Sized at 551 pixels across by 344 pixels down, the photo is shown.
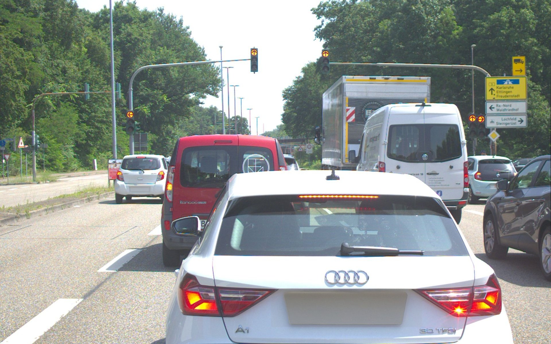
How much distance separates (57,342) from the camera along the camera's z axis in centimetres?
795

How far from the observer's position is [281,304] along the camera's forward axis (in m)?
4.49

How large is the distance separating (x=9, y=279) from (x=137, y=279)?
5.03 ft

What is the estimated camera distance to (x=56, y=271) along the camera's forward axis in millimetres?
12668

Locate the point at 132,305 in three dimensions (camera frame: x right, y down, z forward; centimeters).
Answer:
(-141, 137, 986)

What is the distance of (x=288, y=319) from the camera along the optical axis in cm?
447

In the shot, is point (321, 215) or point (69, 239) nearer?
point (321, 215)

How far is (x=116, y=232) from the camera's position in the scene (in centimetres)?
1901

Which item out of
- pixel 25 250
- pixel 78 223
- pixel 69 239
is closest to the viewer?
pixel 25 250

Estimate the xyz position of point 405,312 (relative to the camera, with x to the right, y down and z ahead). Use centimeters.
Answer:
(62, 66, 458)

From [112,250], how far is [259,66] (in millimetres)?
32542

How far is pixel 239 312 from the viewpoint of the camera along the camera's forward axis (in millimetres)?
4523

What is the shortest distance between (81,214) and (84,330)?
1614cm

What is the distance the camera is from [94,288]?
11.1 meters

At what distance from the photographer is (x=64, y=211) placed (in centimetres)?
2557

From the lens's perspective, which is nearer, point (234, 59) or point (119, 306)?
point (119, 306)

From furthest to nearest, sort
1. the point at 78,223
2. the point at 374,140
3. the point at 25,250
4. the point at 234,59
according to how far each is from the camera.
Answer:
the point at 234,59, the point at 374,140, the point at 78,223, the point at 25,250

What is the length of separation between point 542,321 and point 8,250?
9.16 m

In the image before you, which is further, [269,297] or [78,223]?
[78,223]

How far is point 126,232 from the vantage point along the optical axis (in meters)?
19.2

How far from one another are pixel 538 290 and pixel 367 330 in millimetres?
7261

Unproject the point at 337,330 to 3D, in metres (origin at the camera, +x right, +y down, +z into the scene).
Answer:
(0.29, 0.73, 4.44)

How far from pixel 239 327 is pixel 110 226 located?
54.3ft
